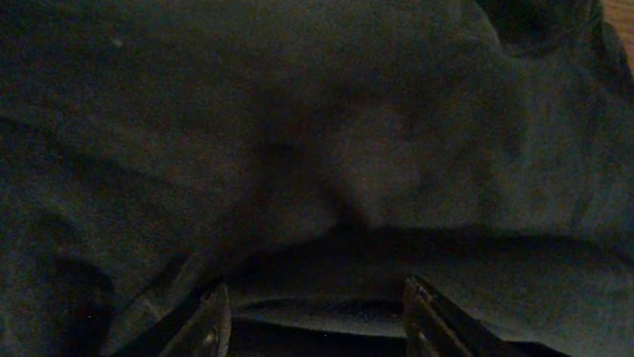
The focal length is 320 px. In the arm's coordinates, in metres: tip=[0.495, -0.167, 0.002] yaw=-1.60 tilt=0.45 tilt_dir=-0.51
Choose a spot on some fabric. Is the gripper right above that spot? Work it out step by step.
Fabric: at (225, 127)
Going straight down, the gripper lands at: (310, 286)
Offset right in the image ≈ -0.025 m
Offset up in the image ≈ 0.048 m
Image right, in the arm's axes = (cos(yaw), sin(yaw)) = (cos(-1.60), sin(-1.60)) = (-0.029, -1.000)
Image up, in the arm's axes = (-sin(yaw), cos(yaw)) = (1.000, -0.029)
Move = offset right × image right + offset up × image up = -0.025 × (-0.029, -1.000) + 0.048 × (1.000, -0.029) = (0.049, 0.024) m
Target = tip + move = (0.495, -0.167) + (0.049, 0.024) = (0.544, -0.143) m
Distance to move = √(0.049² + 0.024²) = 0.055 m
Lined up (within 0.02 m)? 0.055 ≥ 0.02, so no
